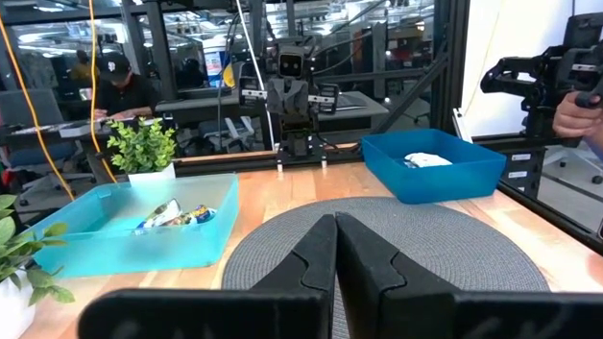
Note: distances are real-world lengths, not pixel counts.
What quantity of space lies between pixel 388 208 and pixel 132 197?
1.514ft

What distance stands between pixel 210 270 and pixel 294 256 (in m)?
0.37

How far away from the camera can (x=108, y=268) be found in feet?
1.36

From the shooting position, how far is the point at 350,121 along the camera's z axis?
3.505ft

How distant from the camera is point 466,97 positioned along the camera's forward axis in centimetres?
73.9

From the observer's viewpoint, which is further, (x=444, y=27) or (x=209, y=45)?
(x=209, y=45)

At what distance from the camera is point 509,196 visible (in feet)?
1.78

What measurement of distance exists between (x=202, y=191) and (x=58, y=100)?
151.18 inches

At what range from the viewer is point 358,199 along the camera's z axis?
568mm

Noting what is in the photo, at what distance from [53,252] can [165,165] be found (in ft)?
0.81

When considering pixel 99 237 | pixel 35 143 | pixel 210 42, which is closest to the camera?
pixel 99 237

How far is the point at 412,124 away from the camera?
0.80 meters

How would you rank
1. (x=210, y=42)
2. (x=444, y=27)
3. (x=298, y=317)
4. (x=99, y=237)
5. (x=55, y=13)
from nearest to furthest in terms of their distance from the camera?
(x=298, y=317), (x=99, y=237), (x=444, y=27), (x=210, y=42), (x=55, y=13)

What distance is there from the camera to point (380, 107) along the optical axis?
1.14 m

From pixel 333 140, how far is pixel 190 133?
51.2cm

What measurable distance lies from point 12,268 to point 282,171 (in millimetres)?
523

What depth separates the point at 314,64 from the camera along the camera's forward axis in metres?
0.65

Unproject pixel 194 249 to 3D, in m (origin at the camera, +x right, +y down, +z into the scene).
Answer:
(-0.141, 0.105, 0.407)

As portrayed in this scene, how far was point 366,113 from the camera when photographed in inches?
41.65

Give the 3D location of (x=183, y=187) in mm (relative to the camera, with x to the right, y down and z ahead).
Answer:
(-214, 33, 567)

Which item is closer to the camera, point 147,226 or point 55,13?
point 147,226

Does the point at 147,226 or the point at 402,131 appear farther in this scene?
the point at 402,131

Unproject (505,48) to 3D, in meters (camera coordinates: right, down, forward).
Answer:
(0.468, -0.277, 0.706)
